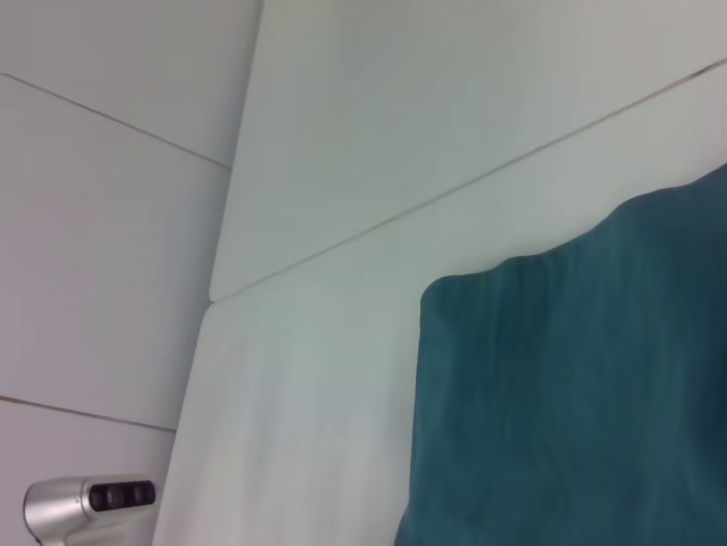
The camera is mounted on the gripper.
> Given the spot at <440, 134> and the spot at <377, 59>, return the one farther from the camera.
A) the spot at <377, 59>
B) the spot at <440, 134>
A
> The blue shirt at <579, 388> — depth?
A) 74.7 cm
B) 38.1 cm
B
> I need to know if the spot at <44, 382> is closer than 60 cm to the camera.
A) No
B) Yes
A
